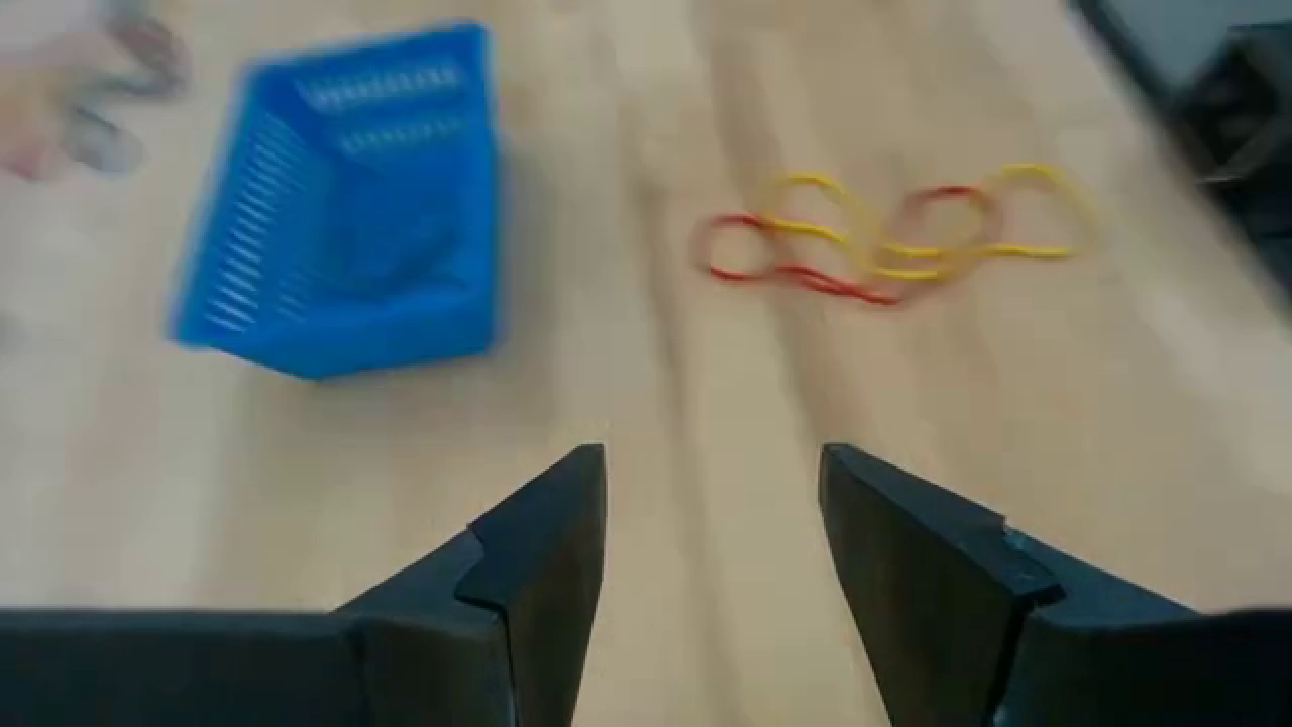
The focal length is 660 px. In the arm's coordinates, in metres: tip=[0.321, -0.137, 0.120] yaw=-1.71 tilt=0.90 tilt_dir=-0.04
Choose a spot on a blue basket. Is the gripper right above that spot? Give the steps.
Blue basket: at (342, 202)
Spot straight below the gripper: (732, 622)
Gap right in the picture ≈ -0.179 m
Gap up in the picture ≈ 0.198 m
Picture right, in the arm's axes = (cos(yaw), sin(yaw)) = (cos(-1.71), sin(-1.71)) = (-0.139, -0.990)
Picture up, in the arm's axes = (-sin(yaw), cos(yaw)) = (0.990, -0.139)
Move = gap right × picture right + gap up × picture up = -0.179 × (-0.139, -0.990) + 0.198 × (0.990, -0.139) = (0.221, 0.150) m
Goal = tip + move = (0.321, -0.137) + (0.221, 0.150) = (0.542, 0.013) m
Distance to move = √(0.221² + 0.150²) = 0.267 m
Lined up (within 0.02 m)? 0.267 ≥ 0.02, so no
